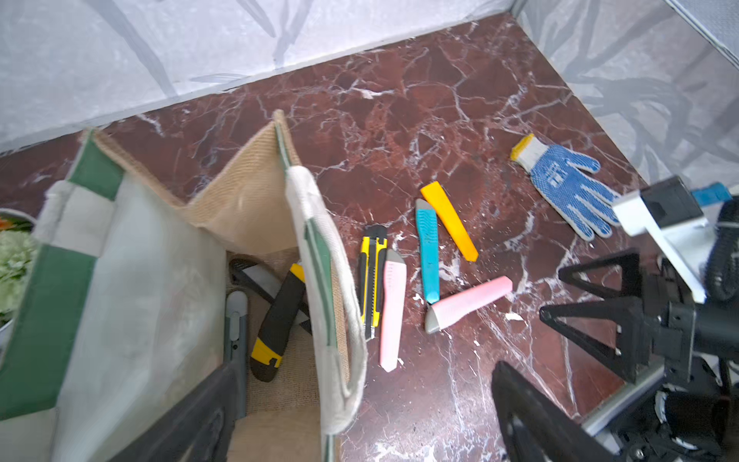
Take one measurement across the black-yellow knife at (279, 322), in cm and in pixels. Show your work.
Actual span ≈ 3.6 cm
Edges: (264, 316), (291, 327)
Span in pixels = √((291 - 264)² + (327 - 316)²) = 29 px
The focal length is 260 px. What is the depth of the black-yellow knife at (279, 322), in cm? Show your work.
Distance = focal length × actual span / span in pixels = 260 × 3.6 / 29 = 32.3 cm
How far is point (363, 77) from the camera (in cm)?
52.3
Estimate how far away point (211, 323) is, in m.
0.301
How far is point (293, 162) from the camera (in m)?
0.185
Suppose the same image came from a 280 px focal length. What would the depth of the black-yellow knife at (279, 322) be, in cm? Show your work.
Distance = focal length × actual span / span in pixels = 280 × 3.6 / 29 = 34.8 cm
